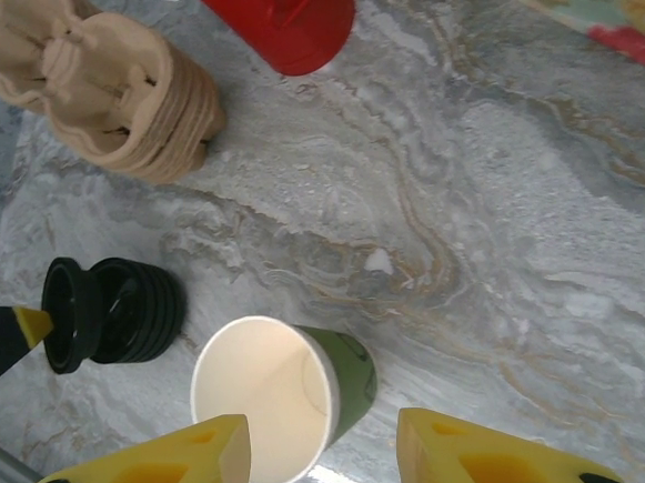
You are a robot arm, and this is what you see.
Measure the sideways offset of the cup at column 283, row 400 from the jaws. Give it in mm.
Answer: left: 24 mm
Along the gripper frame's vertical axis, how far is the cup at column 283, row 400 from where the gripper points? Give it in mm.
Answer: down: 141 mm
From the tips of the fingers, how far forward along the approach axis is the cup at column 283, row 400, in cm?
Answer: approximately 16.5 cm
